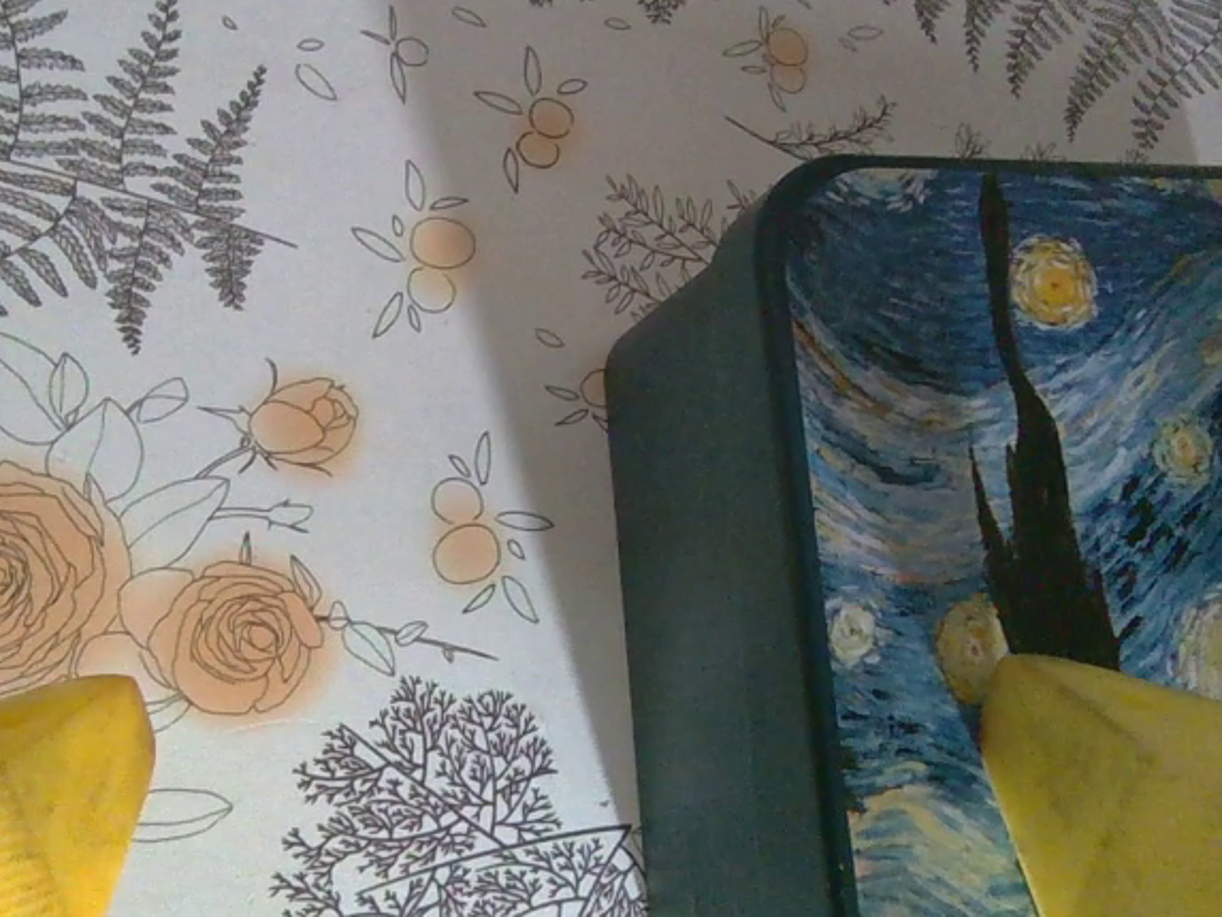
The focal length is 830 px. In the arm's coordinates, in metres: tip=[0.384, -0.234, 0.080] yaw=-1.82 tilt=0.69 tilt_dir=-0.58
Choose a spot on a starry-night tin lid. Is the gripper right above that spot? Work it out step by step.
Starry-night tin lid: pixel (1005, 331)
Spot straight below the gripper: (473, 656)
Error right in the picture ≈ 0.054 m
Error up in the picture ≈ 0.044 m
Picture right, in the arm's axes = (cos(yaw), sin(yaw)) = (cos(-1.82), sin(-1.82)) = (-0.247, -0.969)
Picture up, in the arm's axes = (-sin(yaw), cos(yaw)) = (0.969, -0.247)
Move = error right * picture right + error up * picture up = 0.054 * (-0.247, -0.969) + 0.044 * (0.969, -0.247) = (0.029, -0.063) m
New position = tip + move = (0.384, -0.234) + (0.029, -0.063) = (0.413, -0.297) m
Length of the move = sqrt(0.029^2 + (-0.063)^2) = 0.069 m
Lined up (within 0.02 m)? 0.069 >= 0.02, so no
